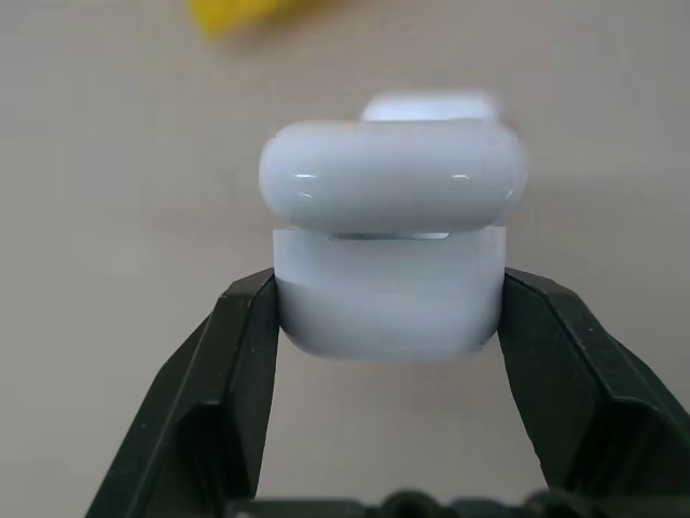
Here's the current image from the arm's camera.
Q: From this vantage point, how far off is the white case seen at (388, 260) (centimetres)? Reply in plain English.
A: It's 8.5cm away.
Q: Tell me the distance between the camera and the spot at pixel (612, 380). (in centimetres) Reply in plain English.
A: It's about 6.2cm away.
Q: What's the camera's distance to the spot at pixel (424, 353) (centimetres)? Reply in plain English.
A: I'd estimate 8.8cm.
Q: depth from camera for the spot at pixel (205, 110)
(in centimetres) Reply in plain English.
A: The depth is 17.5cm.
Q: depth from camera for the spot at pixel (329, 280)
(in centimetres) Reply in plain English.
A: Estimated at 8.7cm.
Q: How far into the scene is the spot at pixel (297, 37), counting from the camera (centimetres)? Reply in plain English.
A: The depth is 16.9cm.
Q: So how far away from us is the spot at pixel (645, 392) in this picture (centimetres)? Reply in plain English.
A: Close to 6.1cm.
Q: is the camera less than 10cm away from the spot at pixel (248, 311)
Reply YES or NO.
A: YES
